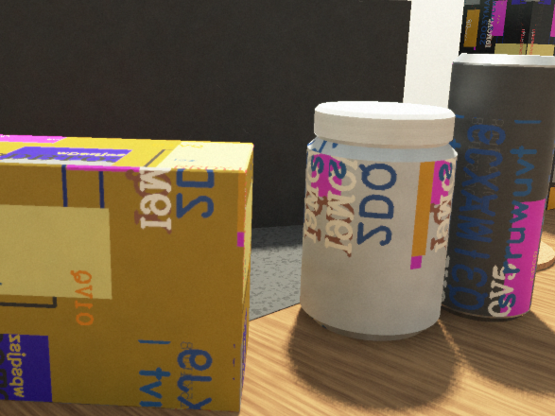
Is the spot at <484, 191> or the box at <50, 269> the nearer one?
Answer:
The box at <50, 269>
Which lies at a shorter distance from the camera: the spot at <394, 233> or the spot at <402, 48>?
Answer:
The spot at <394, 233>
Quick one: depth of the jar at <377, 217>?
Answer:
0.279 m
